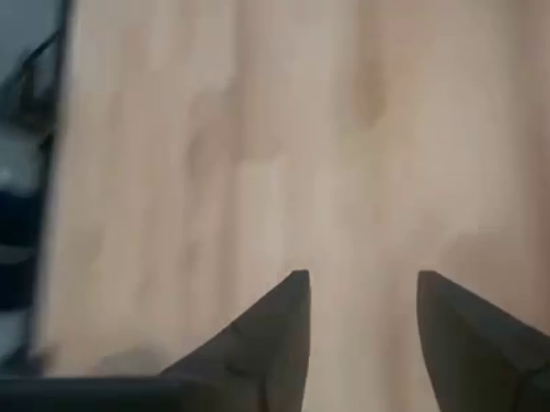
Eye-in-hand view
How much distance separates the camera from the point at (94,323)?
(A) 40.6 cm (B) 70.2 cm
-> (A)
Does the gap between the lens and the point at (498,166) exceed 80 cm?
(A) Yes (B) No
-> (B)
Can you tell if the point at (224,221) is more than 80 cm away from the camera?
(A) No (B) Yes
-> (A)
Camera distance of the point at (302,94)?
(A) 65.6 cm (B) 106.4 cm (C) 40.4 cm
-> (C)
